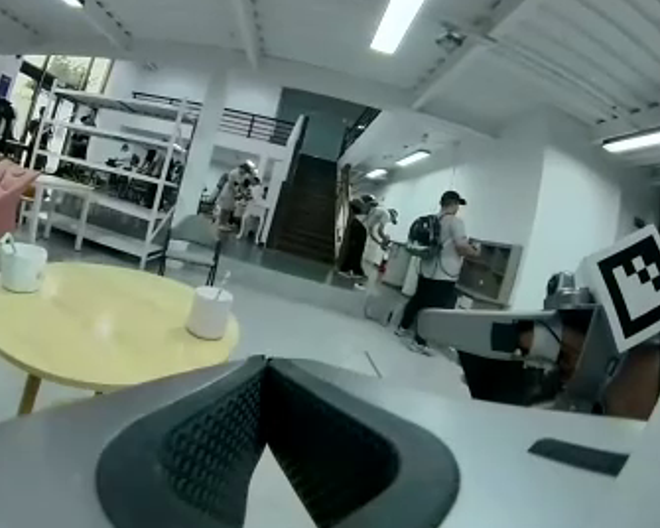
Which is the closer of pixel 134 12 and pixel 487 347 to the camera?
pixel 487 347

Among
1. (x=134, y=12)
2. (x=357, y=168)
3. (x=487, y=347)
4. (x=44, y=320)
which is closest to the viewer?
(x=487, y=347)

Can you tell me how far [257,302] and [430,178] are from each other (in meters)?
3.65

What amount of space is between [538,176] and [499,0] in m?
1.93

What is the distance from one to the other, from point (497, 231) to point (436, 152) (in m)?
2.11

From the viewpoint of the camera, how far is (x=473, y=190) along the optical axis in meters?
4.19

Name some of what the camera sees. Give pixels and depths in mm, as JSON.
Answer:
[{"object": "cup", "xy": [211, 310], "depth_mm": 585}]

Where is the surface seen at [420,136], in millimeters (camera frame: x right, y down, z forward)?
(1594, -2090, 4780)

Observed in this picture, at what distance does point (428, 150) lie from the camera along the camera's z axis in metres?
4.83

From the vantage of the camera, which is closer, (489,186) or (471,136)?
(489,186)

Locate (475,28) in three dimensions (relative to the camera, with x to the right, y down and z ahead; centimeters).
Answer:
(132.5, -188.1, 199.3)

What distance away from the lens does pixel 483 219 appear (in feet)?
12.75

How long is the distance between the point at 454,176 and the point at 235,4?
404.0 cm

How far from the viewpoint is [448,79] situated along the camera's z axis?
2.72 m

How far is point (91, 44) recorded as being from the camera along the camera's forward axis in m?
2.71

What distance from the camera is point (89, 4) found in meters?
1.85

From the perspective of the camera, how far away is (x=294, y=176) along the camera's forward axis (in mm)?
4615

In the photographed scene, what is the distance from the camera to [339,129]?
4.82 metres
